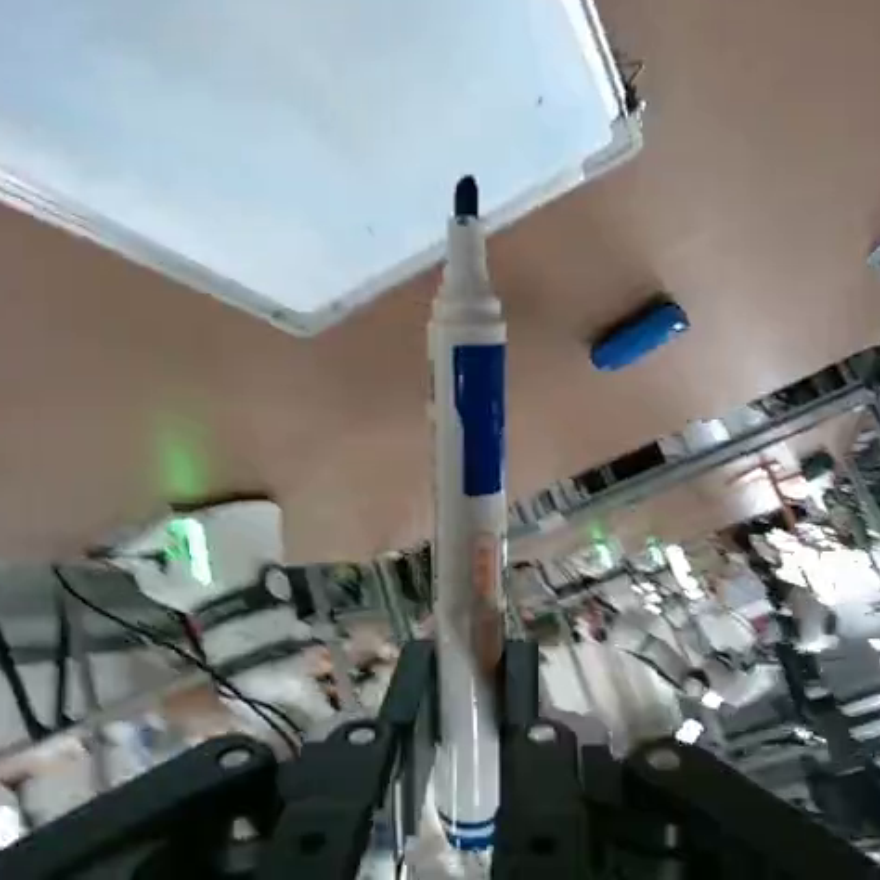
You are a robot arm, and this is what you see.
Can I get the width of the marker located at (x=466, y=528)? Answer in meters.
approx. 0.013 m

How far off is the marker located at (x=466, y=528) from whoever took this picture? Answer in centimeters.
approx. 13.2 cm

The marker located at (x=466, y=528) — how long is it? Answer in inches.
approx. 5.1 in

